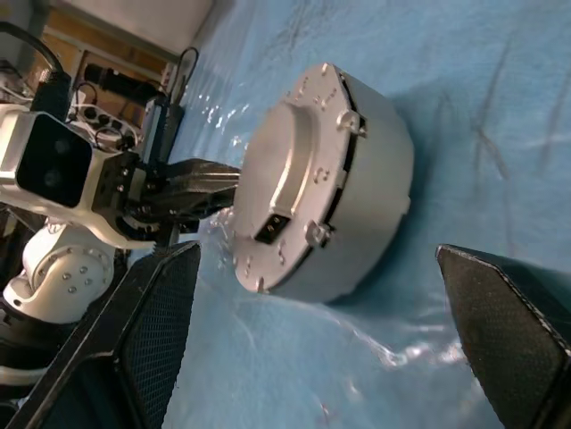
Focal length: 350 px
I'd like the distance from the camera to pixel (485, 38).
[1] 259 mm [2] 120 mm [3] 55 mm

[2] 120 mm

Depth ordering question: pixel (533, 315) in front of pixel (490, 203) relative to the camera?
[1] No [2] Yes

[2] Yes

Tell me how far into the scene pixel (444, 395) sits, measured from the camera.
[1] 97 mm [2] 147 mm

[1] 97 mm

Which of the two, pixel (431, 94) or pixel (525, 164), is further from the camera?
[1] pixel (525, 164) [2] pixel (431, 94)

[2] pixel (431, 94)

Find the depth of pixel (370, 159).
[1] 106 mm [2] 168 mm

[1] 106 mm

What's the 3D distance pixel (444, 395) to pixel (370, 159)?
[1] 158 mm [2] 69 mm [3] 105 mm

[2] 69 mm

